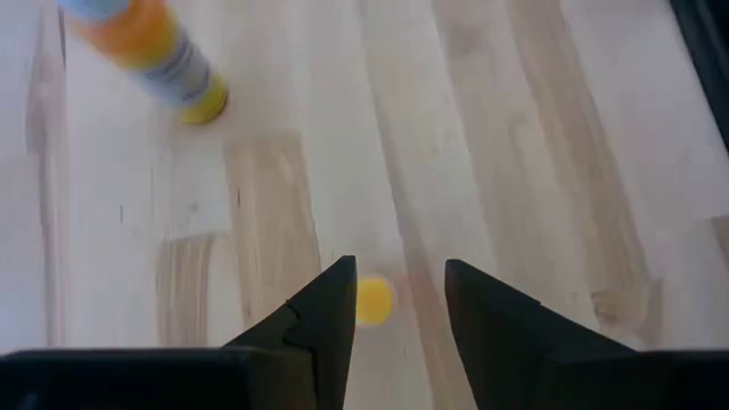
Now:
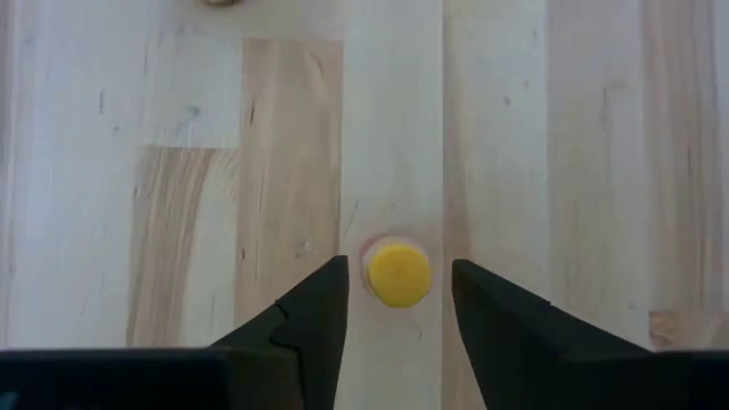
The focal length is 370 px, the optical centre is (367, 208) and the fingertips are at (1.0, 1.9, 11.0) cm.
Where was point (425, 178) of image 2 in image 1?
[382, 222]
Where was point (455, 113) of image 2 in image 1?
[396, 167]
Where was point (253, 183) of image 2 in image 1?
[248, 254]
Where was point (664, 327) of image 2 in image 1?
[606, 305]
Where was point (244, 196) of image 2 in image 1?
[242, 265]
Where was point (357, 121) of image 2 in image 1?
[321, 190]
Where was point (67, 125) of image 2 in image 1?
[98, 238]
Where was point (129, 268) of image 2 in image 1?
[159, 342]
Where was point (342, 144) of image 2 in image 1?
[312, 210]
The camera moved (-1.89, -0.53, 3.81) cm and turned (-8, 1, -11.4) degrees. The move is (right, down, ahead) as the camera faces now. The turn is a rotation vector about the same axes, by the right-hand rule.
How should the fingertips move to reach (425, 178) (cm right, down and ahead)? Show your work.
Same point in image 1: (382, 222)
Lens distortion: small
Corrected for the turn = (382, 222) rotated by (8, -1, 11.4) degrees = (378, 173)
Parallax in x = 378 - 425 = -47 px
Pixels from centre = 378 - 367 = 11 px
Depth = (focal length * move right - pixels from centre * move ahead) / parallax = (370 * (-1.89) - 11 * 3.81) / (-47) = (-699.3 - 41.91) / (-47) = -741.21 / (-47) = 15.8 cm
Right of the camera = (x - centre x) * depth / focal length = (425 - 367) * 15.8 / 370 = 2.5 cm
Down from the camera = (y - centre y) * depth / focal length = (178 - 208) * 15.8 / 370 = -1.3 cm
From the fingertips = (right, down, depth) - fingertips = (2.5, -1.3, 15.8) - (1.0, 1.9, 11.0) = (1.5, -3.2, 4.8) cm
Would the fingertips close on that exact spot? no
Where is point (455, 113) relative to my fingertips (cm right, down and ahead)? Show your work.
Same point in image 1: (396, 167)
Lens distortion: small
Corrected for the turn = (396, 167) rotated by (8, -1, 11.4) degrees = (403, 120)
Parallax in x = 403 - 455 = -52 px
Pixels from centre = 403 - 367 = 36 px
Depth = (focal length * move right - pixels from centre * move ahead) / parallax = (370 * (-1.89) - 36 * 3.81) / (-52) = (-699.3 - 137.16) / (-52) = -836.46 / (-52) = 16.1 cm
Right of the camera = (x - centre x) * depth / focal length = (455 - 367) * 16.1 / 370 = 3.8 cm
Down from the camera = (y - centre y) * depth / focal length = (113 - 208) * 16.1 / 370 = -4.1 cm
From the fingertips = (right, down, depth) - fingertips = (3.8, -4.1, 16.1) - (1.0, 1.9, 11.0) = (2.8, -6.0, 5.1) cm
Would the fingertips close on that exact spot? no
